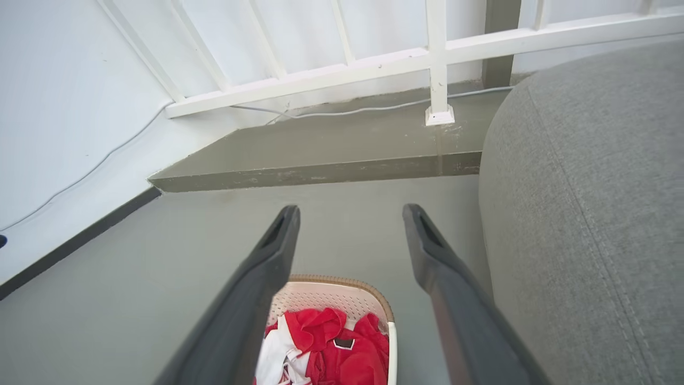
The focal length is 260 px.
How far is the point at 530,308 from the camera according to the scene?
0.227 meters

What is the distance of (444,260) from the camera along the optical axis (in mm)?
79

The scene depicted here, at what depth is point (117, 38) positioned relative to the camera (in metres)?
0.693

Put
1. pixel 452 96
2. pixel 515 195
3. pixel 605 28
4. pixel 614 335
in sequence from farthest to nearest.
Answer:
pixel 452 96
pixel 605 28
pixel 515 195
pixel 614 335

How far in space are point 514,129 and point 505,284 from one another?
0.182 meters

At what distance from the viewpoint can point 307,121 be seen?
0.898 meters

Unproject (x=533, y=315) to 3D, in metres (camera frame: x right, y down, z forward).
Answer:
(0.165, 0.106, 0.220)

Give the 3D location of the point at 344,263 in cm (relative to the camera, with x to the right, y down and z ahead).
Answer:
(0.6, 15.9, 57.6)

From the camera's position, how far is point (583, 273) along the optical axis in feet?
0.587

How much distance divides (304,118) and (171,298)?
0.666 meters

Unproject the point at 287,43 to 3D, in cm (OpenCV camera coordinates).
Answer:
(-17.9, -49.2, 85.5)

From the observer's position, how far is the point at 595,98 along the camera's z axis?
242 millimetres

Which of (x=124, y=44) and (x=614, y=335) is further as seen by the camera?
(x=124, y=44)

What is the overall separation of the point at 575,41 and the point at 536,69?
9.92 inches

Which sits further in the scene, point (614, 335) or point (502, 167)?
point (502, 167)

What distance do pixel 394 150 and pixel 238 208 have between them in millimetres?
501

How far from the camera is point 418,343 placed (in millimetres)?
434

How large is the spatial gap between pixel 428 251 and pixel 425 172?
2.000 ft

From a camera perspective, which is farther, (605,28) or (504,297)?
(605,28)

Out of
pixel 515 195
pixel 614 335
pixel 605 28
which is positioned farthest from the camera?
pixel 605 28

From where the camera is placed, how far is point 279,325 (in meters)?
0.476

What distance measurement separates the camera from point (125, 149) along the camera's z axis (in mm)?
850

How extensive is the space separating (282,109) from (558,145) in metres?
0.887
